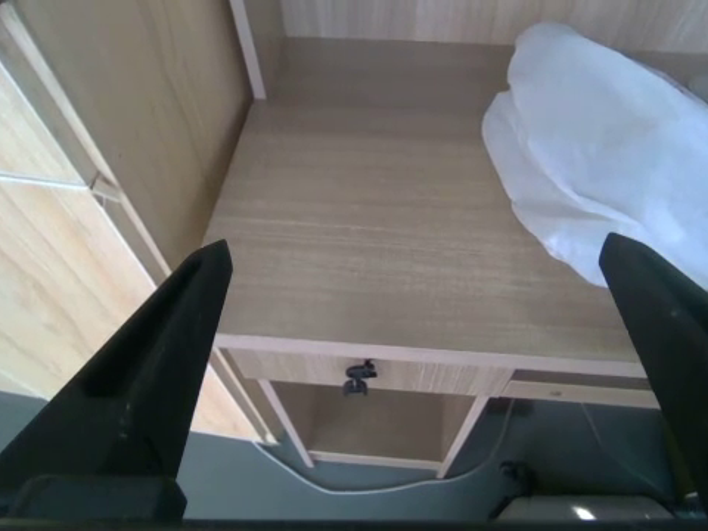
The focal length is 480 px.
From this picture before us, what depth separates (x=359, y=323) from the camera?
414mm

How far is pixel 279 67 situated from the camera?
63.2 centimetres

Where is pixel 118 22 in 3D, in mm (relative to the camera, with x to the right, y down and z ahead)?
(-172, -178, 361)

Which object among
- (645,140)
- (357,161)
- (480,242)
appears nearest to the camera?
(645,140)

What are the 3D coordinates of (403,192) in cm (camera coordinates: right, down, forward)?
(5.2, -7.5, 50.4)

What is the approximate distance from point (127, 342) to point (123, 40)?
13.83 inches

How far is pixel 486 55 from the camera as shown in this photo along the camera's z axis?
64.5 centimetres

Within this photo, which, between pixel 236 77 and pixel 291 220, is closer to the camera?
pixel 291 220

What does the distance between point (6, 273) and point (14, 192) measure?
6.71 inches

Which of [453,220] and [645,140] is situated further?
[453,220]

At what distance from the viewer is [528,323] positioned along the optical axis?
1.352 ft

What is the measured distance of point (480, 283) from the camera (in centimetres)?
43.8

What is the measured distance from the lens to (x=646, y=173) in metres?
0.339

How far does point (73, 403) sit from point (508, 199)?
0.473 meters

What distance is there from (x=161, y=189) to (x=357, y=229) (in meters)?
0.184

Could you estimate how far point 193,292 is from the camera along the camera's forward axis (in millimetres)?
111

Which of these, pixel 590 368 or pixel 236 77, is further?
pixel 236 77

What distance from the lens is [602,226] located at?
1.223ft

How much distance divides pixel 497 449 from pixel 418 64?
2.601ft

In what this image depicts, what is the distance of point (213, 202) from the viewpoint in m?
0.550

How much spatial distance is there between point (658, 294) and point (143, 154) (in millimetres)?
406

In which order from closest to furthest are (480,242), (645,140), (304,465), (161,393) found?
(161,393), (645,140), (480,242), (304,465)

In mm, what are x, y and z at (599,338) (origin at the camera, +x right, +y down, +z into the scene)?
(208, 62, 403)
